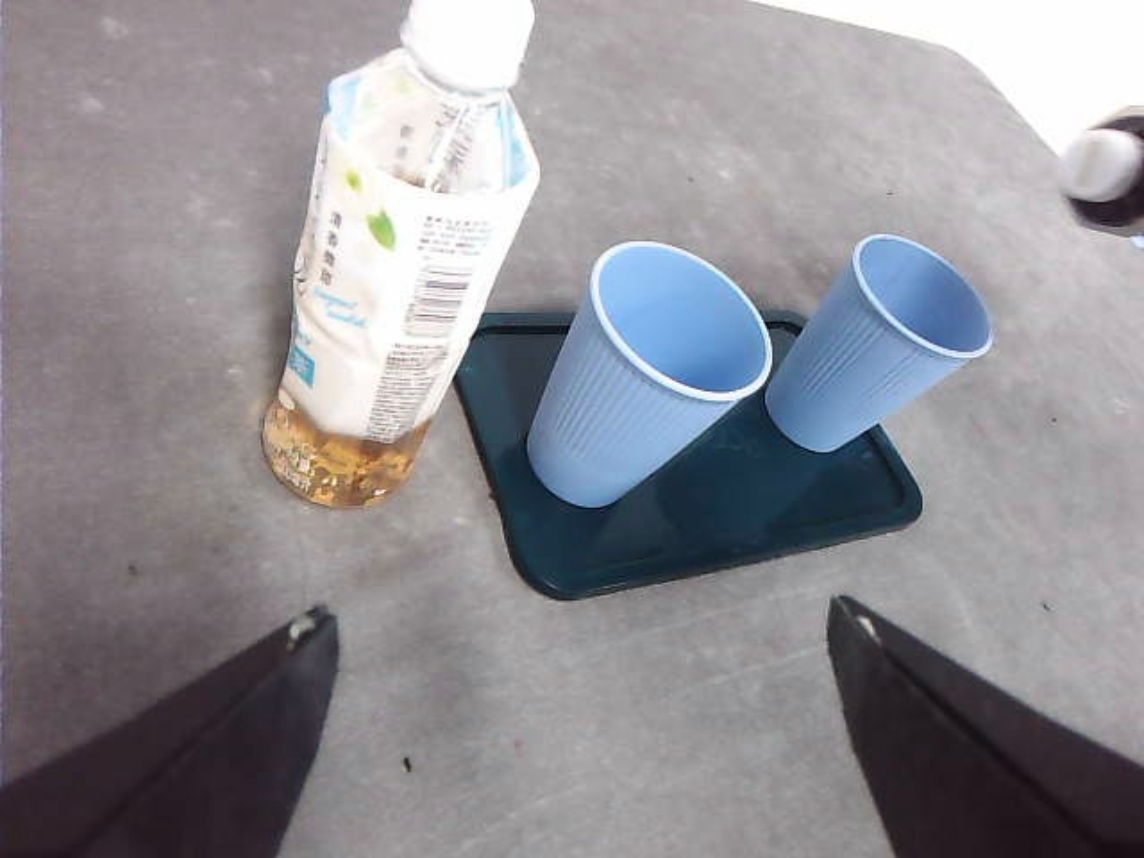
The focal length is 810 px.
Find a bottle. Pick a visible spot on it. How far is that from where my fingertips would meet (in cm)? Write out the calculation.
Where the fingertips would meet: at (591, 624), depth ≈ 12.3 cm
Bottle: at (426, 170), depth ≈ 22.9 cm
Forward = object depth − fingertip depth = 22.9 − 12.3 = 10.6 cm
Right of the fingertips ≈ -4.6 cm
Down from the fingertips ≈ -10.3 cm
Distance = √(forward² + right² + down²) = √(10.6² + (-4.6)² + (-10.3)²) = 15.5 cm
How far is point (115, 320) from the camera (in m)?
0.363
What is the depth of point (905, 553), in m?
0.483
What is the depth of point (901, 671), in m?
0.096
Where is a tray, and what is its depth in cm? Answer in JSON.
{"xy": [744, 496], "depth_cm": 45.4}
